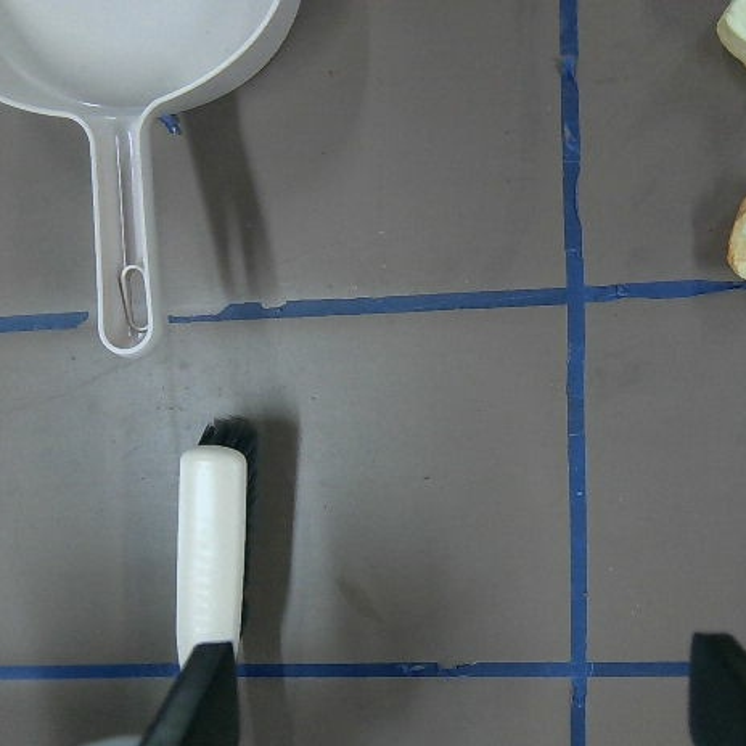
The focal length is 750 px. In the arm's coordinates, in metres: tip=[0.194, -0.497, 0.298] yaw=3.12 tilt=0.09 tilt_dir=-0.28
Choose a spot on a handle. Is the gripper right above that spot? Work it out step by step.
Handle: pixel (121, 164)
Spot straight below the gripper: (465, 435)
Gap right in the image ≈ -0.176 m
Gap up in the image ≈ 0.156 m
Image right, in the arm's axes = (cos(yaw), sin(yaw)) = (cos(3.12), sin(3.12)) = (-1.000, 0.022)
Image up, in the arm's axes = (-sin(yaw), cos(yaw)) = (-0.022, -1.000)
Move = gap right · image right + gap up · image up = -0.176 · (-1.000, 0.022) + 0.156 · (-0.022, -1.000) = (0.173, -0.160) m
New position = tip + move = (0.194, -0.497) + (0.173, -0.160) = (0.367, -0.657) m
Length of the move = √(0.173² + (-0.160)²) = 0.236 m
Lined up (within 0.02 m)? 0.236 ≥ 0.02, so no
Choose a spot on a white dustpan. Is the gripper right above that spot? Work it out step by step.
White dustpan: pixel (106, 65)
Spot straight below the gripper: (465, 435)
Gap right in the image ≈ -0.209 m
Gap up in the image ≈ 0.228 m
Image right, in the arm's axes = (cos(yaw), sin(yaw)) = (cos(3.12), sin(3.12)) = (-1.000, 0.022)
Image up, in the arm's axes = (-sin(yaw), cos(yaw)) = (-0.022, -1.000)
Move = gap right · image right + gap up · image up = -0.209 · (-1.000, 0.022) + 0.228 · (-0.022, -1.000) = (0.204, -0.233) m
New position = tip + move = (0.194, -0.497) + (0.204, -0.233) = (0.398, -0.730) m
Length of the move = √(0.204² + (-0.233)²) = 0.310 m
Lined up (within 0.02 m)? 0.310 ≥ 0.02, so no
